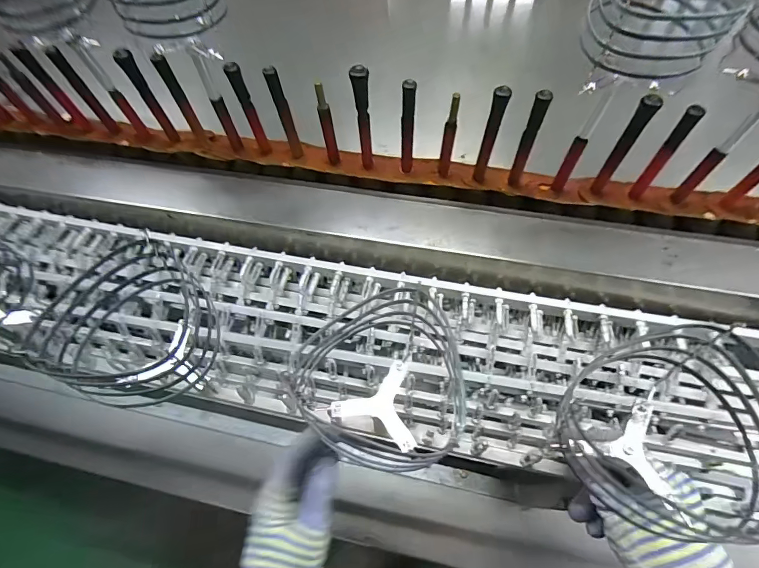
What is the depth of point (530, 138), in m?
0.50
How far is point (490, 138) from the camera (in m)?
0.51
